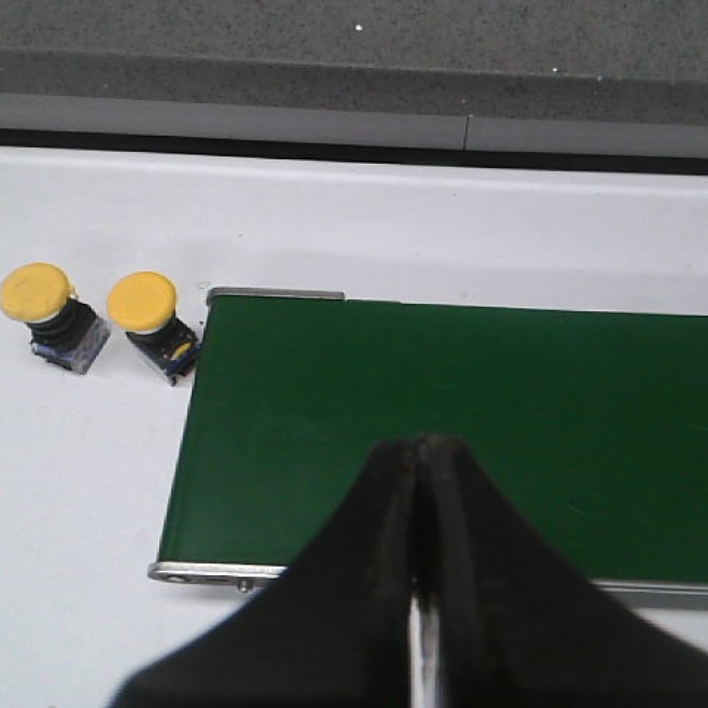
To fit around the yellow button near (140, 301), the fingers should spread 3.6 centimetres.
